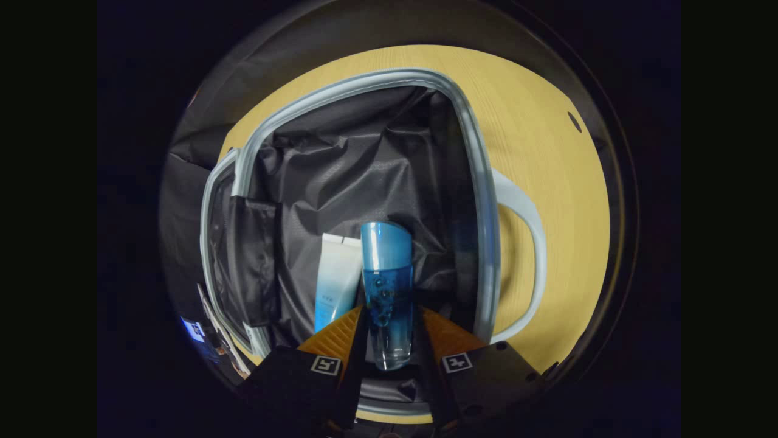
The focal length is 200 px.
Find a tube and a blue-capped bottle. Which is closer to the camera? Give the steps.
Tube: pixel (347, 247), depth ≈ 18.9 cm
Blue-capped bottle: pixel (387, 259), depth ≈ 13.6 cm
Comparison: 13.6 < 18.9
Answer: blue-capped bottle
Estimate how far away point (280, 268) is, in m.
0.230
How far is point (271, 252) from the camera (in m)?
0.221
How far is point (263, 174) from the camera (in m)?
0.212
